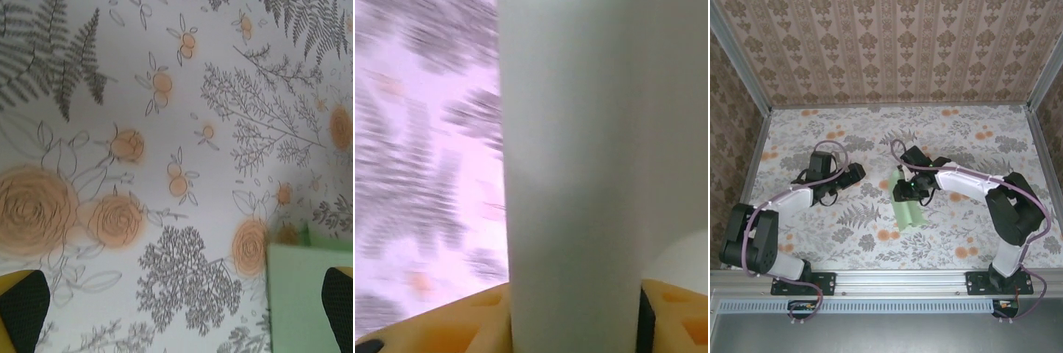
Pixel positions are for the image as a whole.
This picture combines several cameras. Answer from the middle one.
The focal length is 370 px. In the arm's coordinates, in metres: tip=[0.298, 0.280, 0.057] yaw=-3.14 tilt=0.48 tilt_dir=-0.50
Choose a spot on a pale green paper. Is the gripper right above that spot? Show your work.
Pale green paper: at (574, 121)
Going straight down, the gripper lands at: (581, 296)
Gap right in the image ≈ 0.010 m
Gap up in the image ≈ 0.048 m
Image right, in the arm's axes = (cos(yaw), sin(yaw)) = (cos(-3.14), sin(-3.14)) = (-1.000, -0.002)
Image up, in the arm's axes = (-sin(yaw), cos(yaw)) = (0.002, -1.000)
Move = gap right · image right + gap up · image up = 0.010 · (-1.000, -0.002) + 0.048 · (0.002, -1.000) = (-0.010, -0.048) m
Goal = tip + move = (0.298, 0.280) + (-0.010, -0.048) = (0.288, 0.232) m
Distance to move = √((-0.010)² + (-0.048)²) = 0.049 m
Lined up (within 0.02 m)? 0.049 ≥ 0.02, so no
